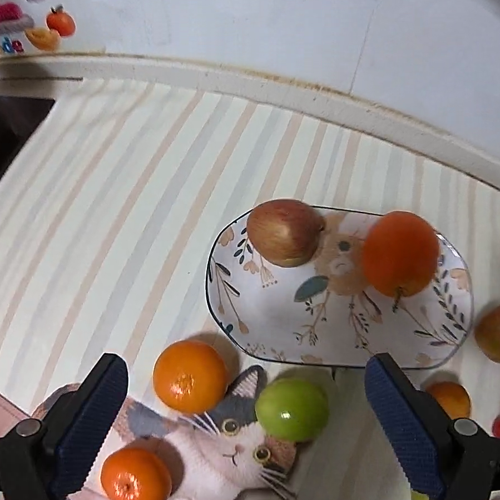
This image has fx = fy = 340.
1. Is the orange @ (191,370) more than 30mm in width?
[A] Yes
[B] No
A
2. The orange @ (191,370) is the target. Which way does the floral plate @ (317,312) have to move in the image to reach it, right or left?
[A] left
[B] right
A
